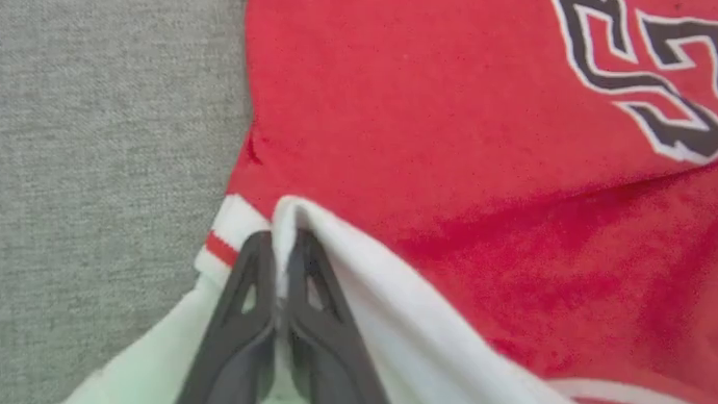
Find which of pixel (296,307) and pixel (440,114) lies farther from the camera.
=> Pixel (440,114).
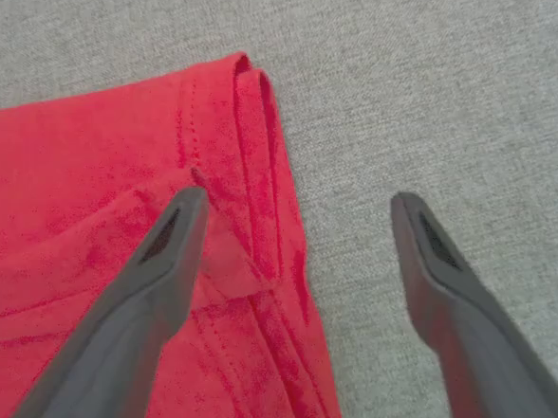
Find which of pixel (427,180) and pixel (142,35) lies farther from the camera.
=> Pixel (142,35).
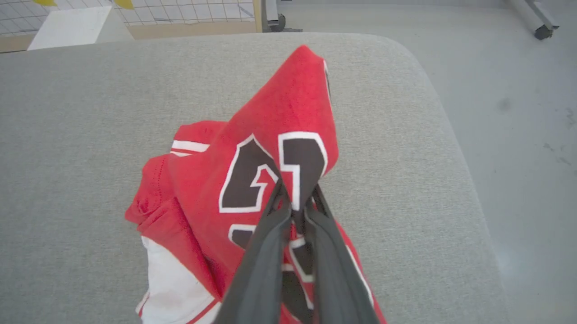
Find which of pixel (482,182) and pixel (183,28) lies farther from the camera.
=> Pixel (183,28).
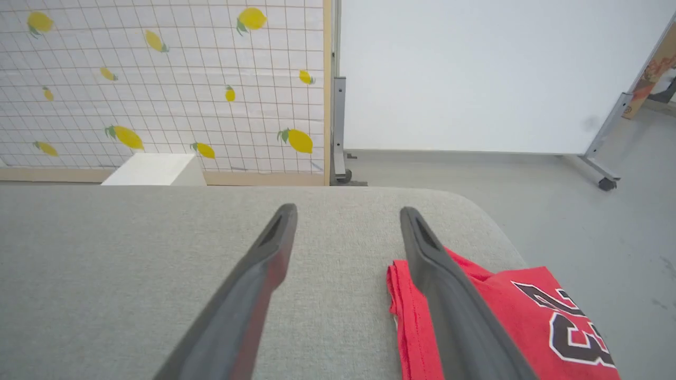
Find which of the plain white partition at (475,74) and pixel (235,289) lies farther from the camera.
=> The plain white partition at (475,74).
